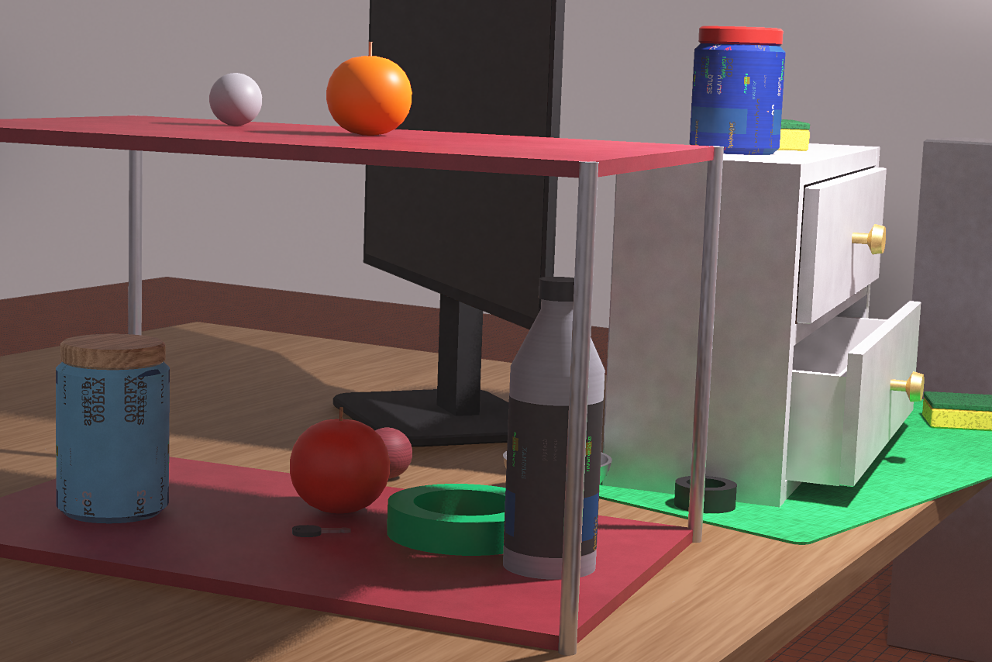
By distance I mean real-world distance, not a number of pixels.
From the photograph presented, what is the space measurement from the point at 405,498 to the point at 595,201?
35.5 centimetres

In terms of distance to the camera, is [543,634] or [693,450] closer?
[543,634]

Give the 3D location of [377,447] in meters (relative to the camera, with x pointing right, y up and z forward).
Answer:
(-0.089, -0.088, 1.316)

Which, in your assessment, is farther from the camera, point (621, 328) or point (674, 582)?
point (621, 328)

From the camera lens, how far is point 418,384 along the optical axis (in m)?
1.923

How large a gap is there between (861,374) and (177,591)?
23.09 inches

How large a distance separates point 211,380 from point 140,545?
2.230 feet

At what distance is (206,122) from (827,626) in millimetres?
2159

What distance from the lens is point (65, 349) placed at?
4.170 feet

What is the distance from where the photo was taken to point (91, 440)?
1.264m

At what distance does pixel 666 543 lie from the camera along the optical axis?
4.200ft

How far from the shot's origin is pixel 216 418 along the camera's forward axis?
1703 millimetres

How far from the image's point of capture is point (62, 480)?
128.3cm

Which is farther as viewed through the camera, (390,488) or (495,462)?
(495,462)

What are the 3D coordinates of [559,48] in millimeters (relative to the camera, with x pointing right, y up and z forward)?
(53, 233, 1443)

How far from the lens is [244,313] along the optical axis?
22.358 ft

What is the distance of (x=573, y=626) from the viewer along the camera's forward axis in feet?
3.470
